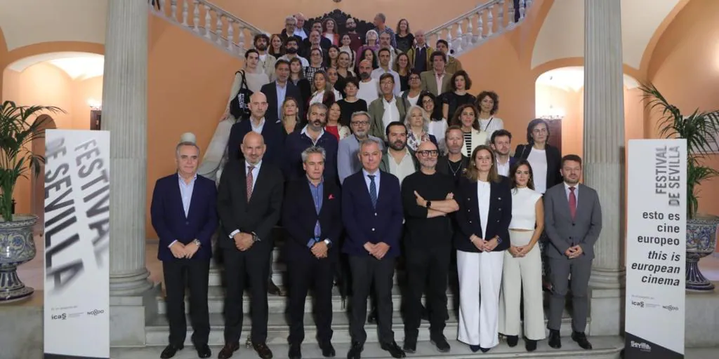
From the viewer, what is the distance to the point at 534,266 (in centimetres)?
388

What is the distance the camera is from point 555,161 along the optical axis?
173 inches

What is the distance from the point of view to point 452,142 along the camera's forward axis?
407cm

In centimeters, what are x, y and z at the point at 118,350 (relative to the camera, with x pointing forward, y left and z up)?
(387, 195, -138)

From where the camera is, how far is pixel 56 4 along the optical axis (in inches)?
322

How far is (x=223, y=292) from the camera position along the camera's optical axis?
14.6ft

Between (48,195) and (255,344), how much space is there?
1900 millimetres

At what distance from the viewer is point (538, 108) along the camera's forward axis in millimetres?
12000

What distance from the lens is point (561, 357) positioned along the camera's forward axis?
12.7ft

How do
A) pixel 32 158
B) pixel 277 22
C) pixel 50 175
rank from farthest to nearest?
pixel 277 22 > pixel 32 158 > pixel 50 175

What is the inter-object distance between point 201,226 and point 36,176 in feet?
5.98

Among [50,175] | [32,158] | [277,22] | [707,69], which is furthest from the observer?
[277,22]

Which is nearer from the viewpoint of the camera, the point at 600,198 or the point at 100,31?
the point at 600,198

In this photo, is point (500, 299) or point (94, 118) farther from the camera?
point (94, 118)

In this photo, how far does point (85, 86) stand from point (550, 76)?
1057 centimetres

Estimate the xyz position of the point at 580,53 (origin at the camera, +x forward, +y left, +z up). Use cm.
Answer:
(928, -429, 245)

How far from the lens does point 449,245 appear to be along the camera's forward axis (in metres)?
3.78

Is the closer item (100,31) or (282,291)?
(282,291)

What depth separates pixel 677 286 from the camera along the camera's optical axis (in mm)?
3828

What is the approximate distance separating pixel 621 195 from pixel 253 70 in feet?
14.3

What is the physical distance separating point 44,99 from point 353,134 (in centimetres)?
846

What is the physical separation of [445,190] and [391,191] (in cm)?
43

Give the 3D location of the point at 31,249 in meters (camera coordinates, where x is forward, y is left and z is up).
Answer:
(4.14, 2.84, -0.60)
